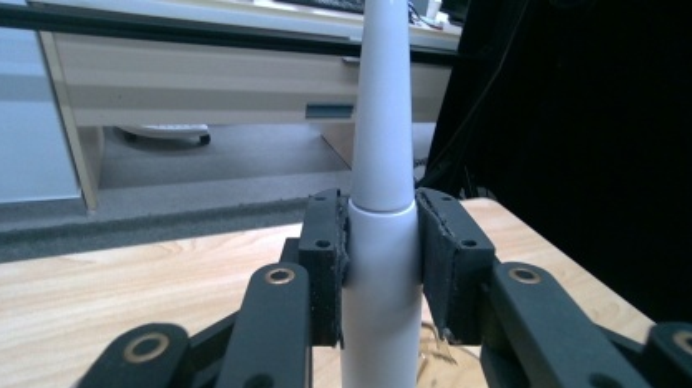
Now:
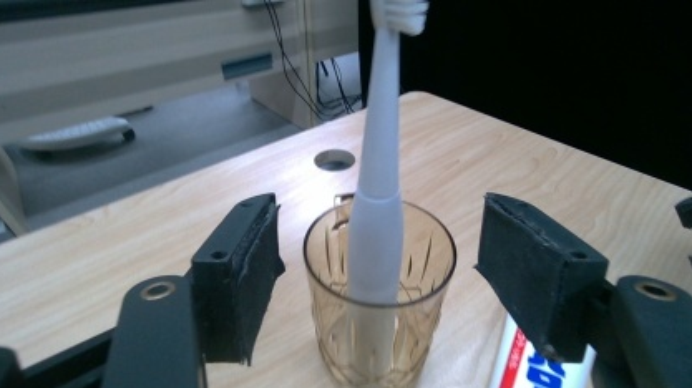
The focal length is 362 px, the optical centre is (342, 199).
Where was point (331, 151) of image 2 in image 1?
hidden
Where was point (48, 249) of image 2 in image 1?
[142, 267]
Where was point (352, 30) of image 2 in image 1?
[435, 104]
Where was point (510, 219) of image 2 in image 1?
on the gripper
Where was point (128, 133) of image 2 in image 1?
[205, 137]
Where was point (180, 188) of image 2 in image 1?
[259, 239]
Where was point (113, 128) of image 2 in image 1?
[194, 130]
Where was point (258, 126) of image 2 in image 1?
[320, 164]
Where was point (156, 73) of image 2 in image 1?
[250, 98]
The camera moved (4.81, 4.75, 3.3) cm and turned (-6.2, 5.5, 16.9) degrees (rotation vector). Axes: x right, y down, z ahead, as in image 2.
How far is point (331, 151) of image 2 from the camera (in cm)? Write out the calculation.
Same point in image 1: hidden, so can't triangulate
Depth ≈ 44.9 cm
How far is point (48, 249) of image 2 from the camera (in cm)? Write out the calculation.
Same point in image 1: (142, 267)
Lens distortion: small
With the camera's turn undone = (142, 267) rotated by (6.2, -5.5, -16.9) degrees = (124, 292)
Parallax in x = 124 - 48 = 76 px
Pixels from centre = 124 - 342 = -218 px
Depth = (focal length · move right - pixels from centre · move ahead) / parallax = (362 · 4.81 - (-218) · 3.3) / 76 = (1741.22 - (-719.4)) / 76 = 2460.62 / 76 = 32.4 cm
